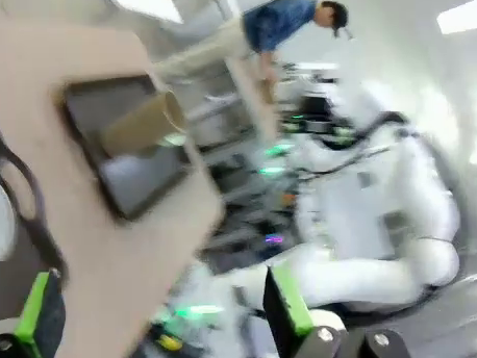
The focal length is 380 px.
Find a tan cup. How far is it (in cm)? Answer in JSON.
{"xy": [155, 122], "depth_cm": 65.1}
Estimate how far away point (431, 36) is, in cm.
314.3
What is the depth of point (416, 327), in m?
3.15
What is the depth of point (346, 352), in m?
0.09
